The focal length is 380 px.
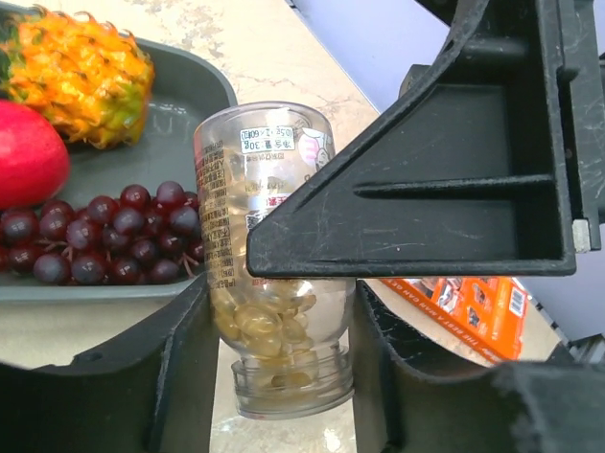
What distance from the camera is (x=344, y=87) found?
548mm

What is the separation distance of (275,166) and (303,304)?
42mm

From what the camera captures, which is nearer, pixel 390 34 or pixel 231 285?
pixel 231 285

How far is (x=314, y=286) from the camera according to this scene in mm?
110

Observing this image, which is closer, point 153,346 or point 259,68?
point 153,346

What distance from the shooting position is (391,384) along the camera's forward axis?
85 millimetres

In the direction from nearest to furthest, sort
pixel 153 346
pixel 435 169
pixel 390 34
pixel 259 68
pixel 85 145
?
pixel 153 346, pixel 435 169, pixel 85 145, pixel 259 68, pixel 390 34

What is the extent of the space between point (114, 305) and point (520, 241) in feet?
0.94

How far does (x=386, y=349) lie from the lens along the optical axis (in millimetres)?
89

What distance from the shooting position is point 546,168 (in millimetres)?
91

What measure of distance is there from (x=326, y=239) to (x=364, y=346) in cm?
3.7

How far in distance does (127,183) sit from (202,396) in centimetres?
27.5

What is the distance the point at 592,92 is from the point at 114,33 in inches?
12.84

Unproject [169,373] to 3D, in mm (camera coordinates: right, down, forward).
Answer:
(-32, 35, 89)

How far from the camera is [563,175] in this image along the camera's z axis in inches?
3.49

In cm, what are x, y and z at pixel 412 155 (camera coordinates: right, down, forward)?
(3.1, -2.0, 10.4)

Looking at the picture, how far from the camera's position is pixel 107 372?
0.06m

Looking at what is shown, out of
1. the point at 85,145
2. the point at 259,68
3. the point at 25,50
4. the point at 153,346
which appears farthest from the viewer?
the point at 259,68

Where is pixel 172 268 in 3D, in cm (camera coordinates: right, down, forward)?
(-10.0, 3.2, 28.8)

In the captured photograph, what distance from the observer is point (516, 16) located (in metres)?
0.10

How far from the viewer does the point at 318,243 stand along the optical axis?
0.330ft

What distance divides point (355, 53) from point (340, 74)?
0.246ft

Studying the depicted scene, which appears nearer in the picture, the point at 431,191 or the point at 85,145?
the point at 431,191
